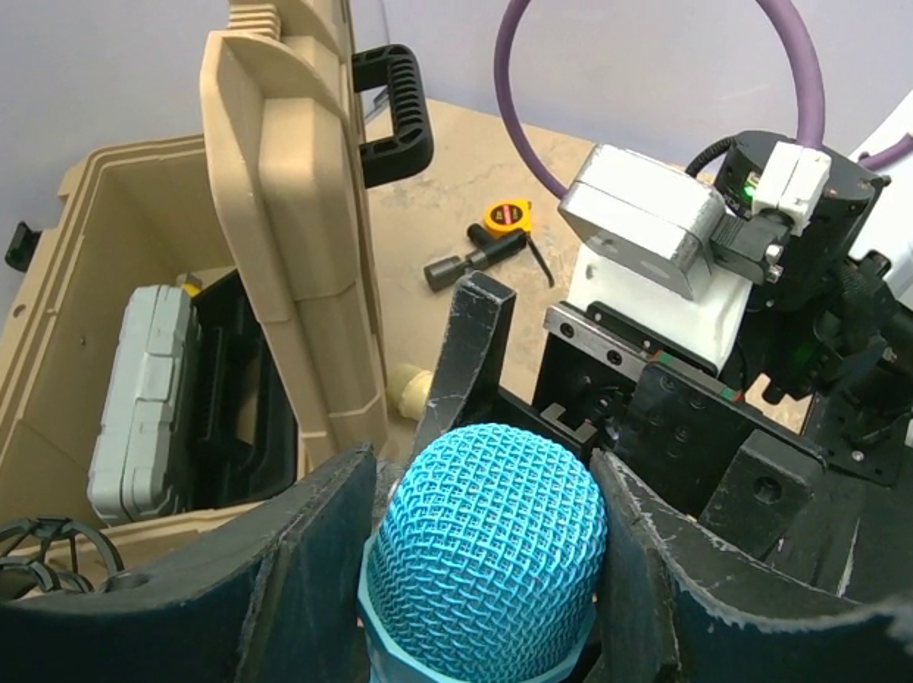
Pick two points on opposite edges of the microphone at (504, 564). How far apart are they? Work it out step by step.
Actual size ≈ 4.4 cm
Opposite edges: (362, 564), (602, 564)
Size in pixels = 602 - 362 = 240 px
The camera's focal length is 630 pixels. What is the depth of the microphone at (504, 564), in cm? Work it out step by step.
Depth = focal length * actual size / size in pixels = 630 * 4.4 / 240 = 11.6 cm
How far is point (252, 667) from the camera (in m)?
0.077
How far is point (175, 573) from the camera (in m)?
0.075
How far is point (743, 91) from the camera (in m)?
0.761
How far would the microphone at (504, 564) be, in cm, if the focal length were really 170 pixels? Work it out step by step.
Depth = focal length * actual size / size in pixels = 170 * 4.4 / 240 = 3.1 cm
